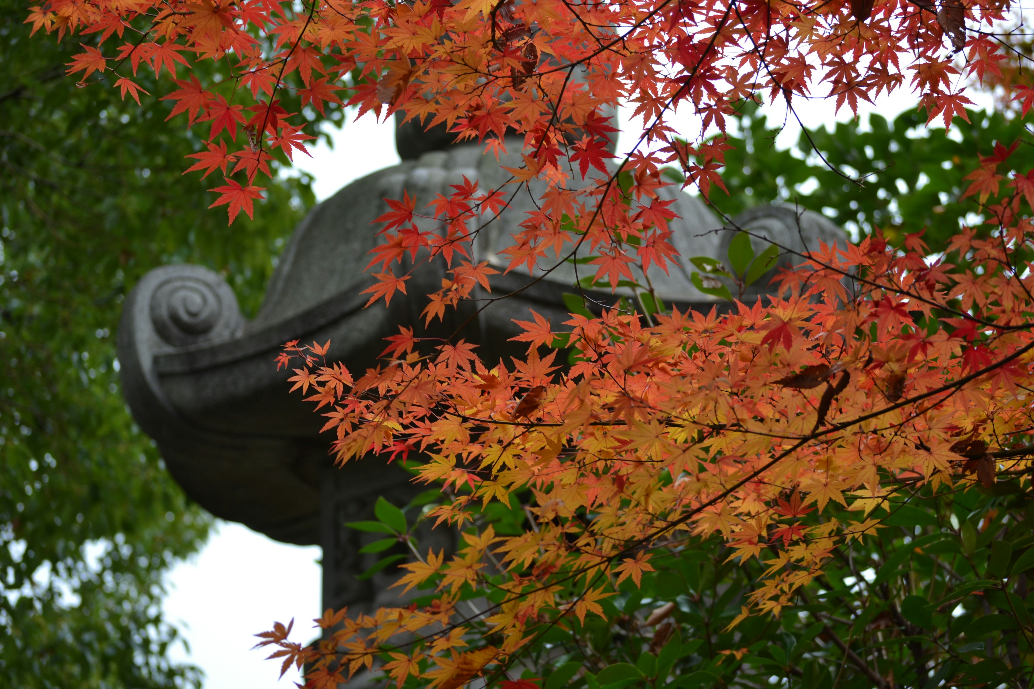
(1) I'm about to grab the spiral scroll carving at (192,310). How wide is it? [meters] Return JSON.
Solution: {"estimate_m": 0.11}
(2) What's the range from the camera to the spiral scroll carving at (192,310)? [meters] Return JSON.
Solution: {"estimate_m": 1.57}
(3) I want to know how far the stone lantern is from the camera. [meters] Return JSON.
Solution: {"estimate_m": 1.55}
